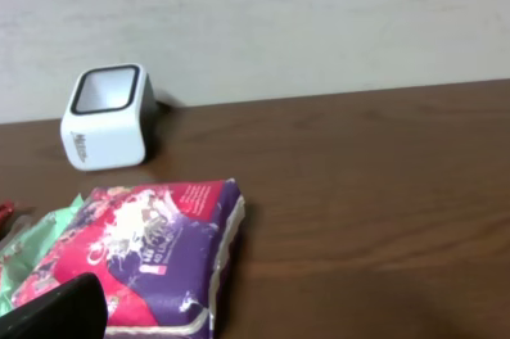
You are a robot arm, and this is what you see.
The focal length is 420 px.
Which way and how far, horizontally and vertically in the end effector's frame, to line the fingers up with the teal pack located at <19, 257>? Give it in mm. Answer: Shift 201 millimetres to the left and 109 millimetres down.
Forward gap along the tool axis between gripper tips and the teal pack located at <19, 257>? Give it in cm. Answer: Looks like 15.8 centimetres.
